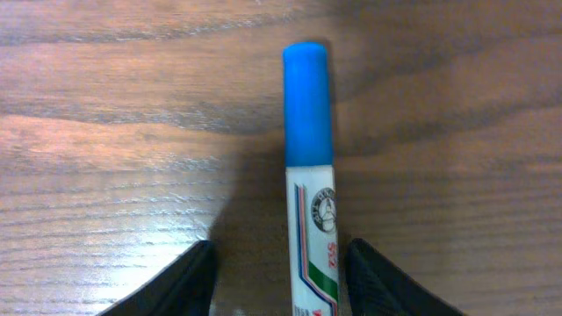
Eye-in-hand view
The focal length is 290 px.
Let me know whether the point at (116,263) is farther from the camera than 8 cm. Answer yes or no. Yes
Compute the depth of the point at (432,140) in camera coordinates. 10.0 cm
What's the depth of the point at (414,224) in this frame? 9.9 cm
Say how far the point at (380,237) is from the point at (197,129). 7.5 cm
